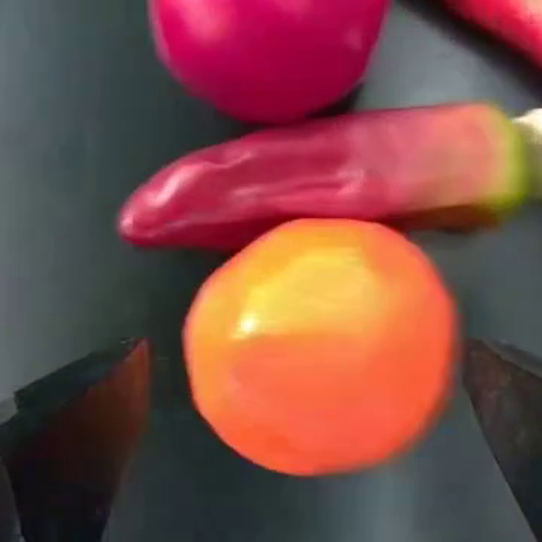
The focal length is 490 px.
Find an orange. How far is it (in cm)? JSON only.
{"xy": [319, 347], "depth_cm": 10.9}
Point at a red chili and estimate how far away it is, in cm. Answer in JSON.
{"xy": [327, 172], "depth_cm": 14.3}
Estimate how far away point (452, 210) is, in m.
0.139
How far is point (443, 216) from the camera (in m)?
0.142
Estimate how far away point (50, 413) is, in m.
0.068
